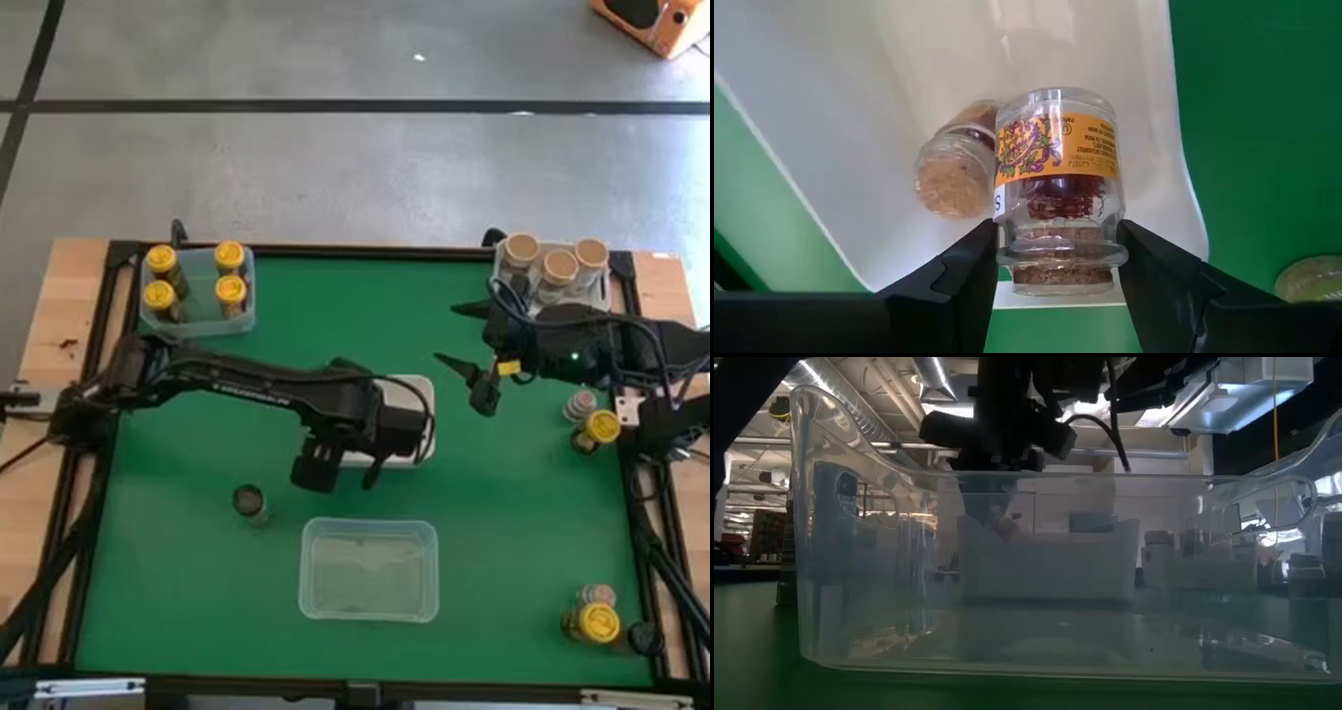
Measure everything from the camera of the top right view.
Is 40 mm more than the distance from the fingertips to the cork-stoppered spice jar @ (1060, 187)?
Yes
